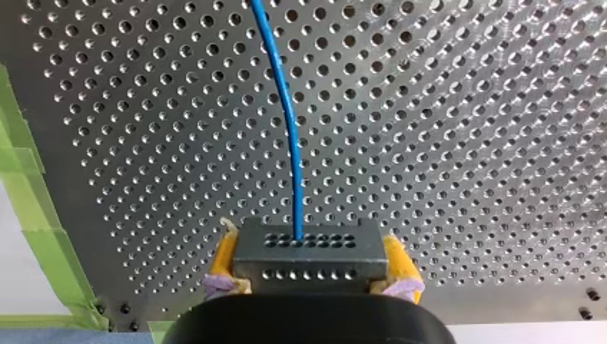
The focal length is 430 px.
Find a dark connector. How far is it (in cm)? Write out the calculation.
Position in the image: (308, 251)
Endpoints: (234, 254), (385, 256)
Size in pixels = √((385 − 234)² + (256 − 254)²) = 151 px
Physical size ≈ 4.1 cm
Distance = focal length × physical size / size in pixels = 430 × 4.1 / 151 = 11.7 cm
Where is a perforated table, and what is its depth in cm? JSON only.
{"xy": [443, 108], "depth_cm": 34.0}
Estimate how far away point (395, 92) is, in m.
0.333
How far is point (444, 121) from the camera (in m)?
0.346
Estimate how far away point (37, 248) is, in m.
0.435
